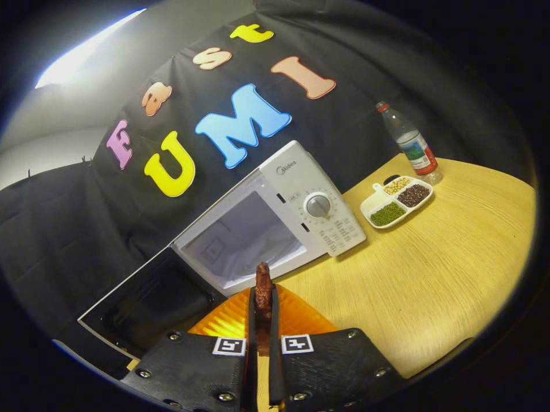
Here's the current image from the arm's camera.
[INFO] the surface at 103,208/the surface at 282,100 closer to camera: The surface at 282,100
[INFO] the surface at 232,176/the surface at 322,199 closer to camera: The surface at 322,199
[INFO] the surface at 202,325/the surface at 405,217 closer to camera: The surface at 202,325
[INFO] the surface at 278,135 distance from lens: 69 cm
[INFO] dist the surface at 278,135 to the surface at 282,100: 18 cm
